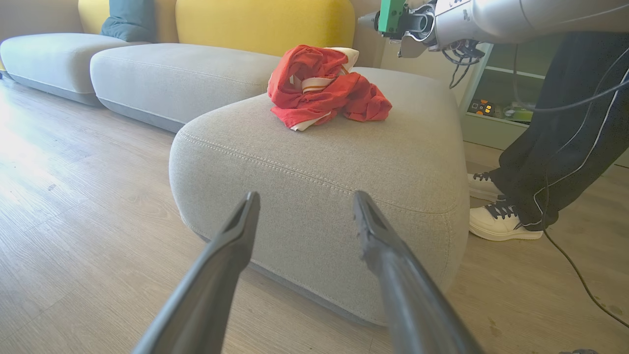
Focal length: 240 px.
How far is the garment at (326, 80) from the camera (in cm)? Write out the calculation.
Physical span ≈ 12.4 cm
Edges: (322, 48), (332, 118)
Span in the image = √((332 - 322)² + (118 - 48)²) = 71 px
Depth = focal length × physical span / span in the image = 240 × 12.4 / 71 = 41.9 cm
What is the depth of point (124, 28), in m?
1.456
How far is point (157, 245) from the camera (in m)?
0.645
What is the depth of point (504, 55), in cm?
124.4
